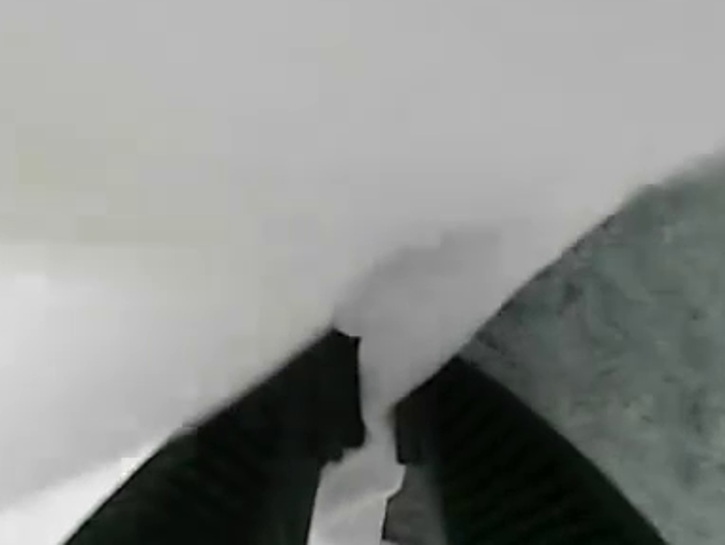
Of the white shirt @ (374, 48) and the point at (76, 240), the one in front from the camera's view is the white shirt @ (374, 48).
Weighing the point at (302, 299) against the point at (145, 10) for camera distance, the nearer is the point at (145, 10).
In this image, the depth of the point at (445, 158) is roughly 4 inches.
